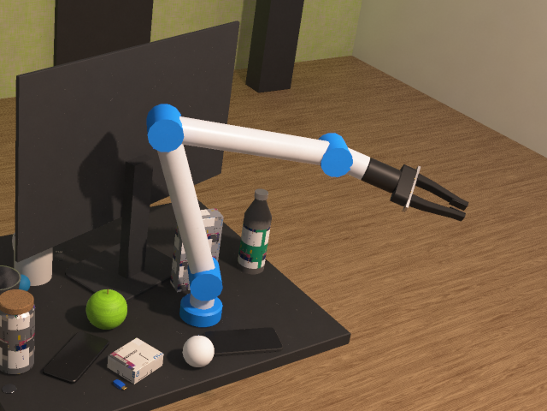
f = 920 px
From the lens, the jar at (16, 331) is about 1.61 m away.
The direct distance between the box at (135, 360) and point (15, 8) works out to 2.87 m.
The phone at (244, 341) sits 1.84 m from the camera.
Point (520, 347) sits 3.10 m from the camera.
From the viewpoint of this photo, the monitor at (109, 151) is 1.80 m away.
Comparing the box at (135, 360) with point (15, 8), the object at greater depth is point (15, 8).
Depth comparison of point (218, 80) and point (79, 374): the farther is point (218, 80).
